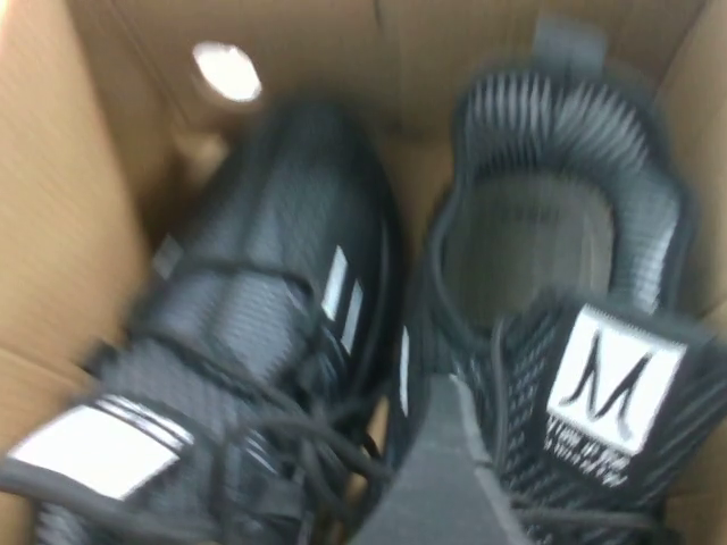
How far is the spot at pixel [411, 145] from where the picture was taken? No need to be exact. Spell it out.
thirty-two centimetres
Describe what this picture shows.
A blurry view from above of two black sneakers with white markings and dark laces inside a cardboard box, with a grey gripper part at the bottom edge.
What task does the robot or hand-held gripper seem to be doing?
It seems to be packing a pair of shoes into a box or taking them out.
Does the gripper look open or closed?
It looks closed, but that's hard to confirm.
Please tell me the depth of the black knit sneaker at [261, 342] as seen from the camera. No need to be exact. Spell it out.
twenty-two centimetres
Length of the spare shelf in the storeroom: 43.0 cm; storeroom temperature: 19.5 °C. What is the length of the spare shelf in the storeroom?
43.0 cm
